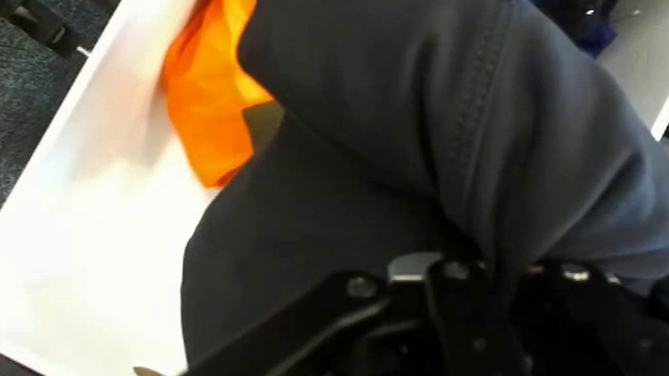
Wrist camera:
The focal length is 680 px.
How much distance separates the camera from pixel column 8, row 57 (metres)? Measured from the camera, pixel column 8, row 57 is 1.158 m away.
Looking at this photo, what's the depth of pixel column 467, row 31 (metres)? The camera sees pixel column 467, row 31 at a depth of 0.132 m.
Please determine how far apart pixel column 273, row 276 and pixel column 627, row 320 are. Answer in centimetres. Pixel column 273, row 276 and pixel column 627, row 320 are 8.7 cm apart.
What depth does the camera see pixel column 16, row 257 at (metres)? Along the camera's viewing axis, pixel column 16, row 257 is 0.381 m out.
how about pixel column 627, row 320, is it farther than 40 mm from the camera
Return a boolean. True
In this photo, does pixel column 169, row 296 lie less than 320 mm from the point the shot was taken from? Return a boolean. False
